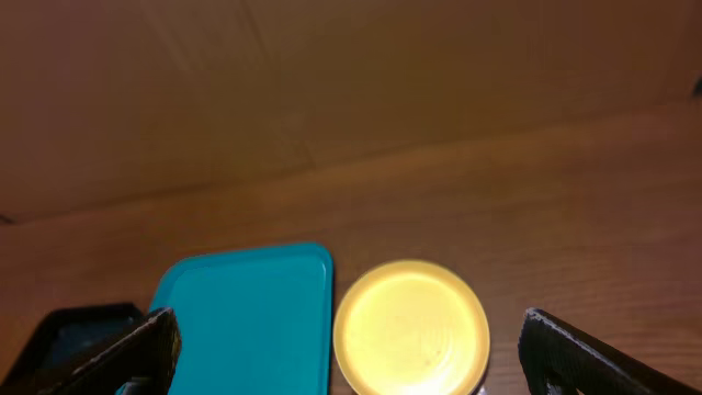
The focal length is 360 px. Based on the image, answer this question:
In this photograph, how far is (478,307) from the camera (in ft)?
1.375

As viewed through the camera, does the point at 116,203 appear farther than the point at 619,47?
Yes

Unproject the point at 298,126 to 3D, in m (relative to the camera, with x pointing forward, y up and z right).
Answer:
(0.646, 0.126, -0.089)

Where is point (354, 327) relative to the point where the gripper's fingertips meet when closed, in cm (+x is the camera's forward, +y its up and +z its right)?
(35.9, -13.3, 0.9)

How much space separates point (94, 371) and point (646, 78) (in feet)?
2.425

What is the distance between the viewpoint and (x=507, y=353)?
401 mm

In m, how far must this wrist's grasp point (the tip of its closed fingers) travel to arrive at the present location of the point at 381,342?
0.376

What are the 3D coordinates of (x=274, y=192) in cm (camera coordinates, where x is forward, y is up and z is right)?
(68.3, 0.7, -14.0)

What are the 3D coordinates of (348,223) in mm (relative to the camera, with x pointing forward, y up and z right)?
(587, -44, 1)

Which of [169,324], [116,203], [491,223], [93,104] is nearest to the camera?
[169,324]

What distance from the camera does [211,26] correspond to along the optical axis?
0.515 m

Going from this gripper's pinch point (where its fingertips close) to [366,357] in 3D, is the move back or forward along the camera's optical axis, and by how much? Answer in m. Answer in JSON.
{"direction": "forward", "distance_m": 0.336}

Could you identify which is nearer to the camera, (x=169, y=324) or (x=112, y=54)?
(x=169, y=324)

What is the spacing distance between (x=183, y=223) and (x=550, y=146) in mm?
676

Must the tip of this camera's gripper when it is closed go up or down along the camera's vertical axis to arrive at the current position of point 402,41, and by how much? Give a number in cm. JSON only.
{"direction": "up", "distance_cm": 26.3}

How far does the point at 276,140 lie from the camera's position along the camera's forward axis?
2.207 feet

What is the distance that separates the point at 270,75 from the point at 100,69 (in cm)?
27.6

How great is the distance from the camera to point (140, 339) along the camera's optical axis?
78mm

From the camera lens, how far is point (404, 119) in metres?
0.626

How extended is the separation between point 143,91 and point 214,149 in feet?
0.509

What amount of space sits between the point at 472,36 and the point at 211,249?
547 millimetres

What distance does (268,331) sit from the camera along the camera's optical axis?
49.7cm

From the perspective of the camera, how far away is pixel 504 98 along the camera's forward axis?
0.588m

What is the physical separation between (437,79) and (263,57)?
274mm

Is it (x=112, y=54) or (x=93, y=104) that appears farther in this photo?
(x=93, y=104)

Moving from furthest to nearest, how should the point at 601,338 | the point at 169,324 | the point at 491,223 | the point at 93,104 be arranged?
the point at 93,104 → the point at 491,223 → the point at 601,338 → the point at 169,324

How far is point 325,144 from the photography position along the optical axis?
2.217 feet
